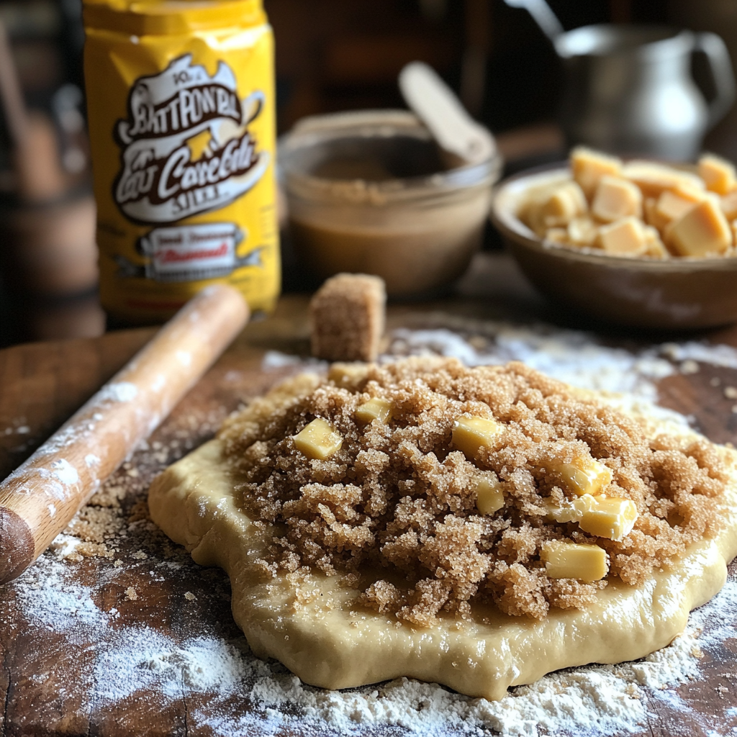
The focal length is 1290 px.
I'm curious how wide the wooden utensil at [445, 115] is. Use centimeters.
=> 2.2 cm
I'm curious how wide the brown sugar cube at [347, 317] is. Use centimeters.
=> 3.6 cm
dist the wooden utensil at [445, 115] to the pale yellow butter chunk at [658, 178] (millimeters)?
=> 132 mm
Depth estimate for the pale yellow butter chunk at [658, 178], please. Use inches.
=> 25.1 in
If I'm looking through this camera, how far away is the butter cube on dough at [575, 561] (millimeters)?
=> 446 mm
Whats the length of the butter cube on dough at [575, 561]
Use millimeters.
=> 24 mm
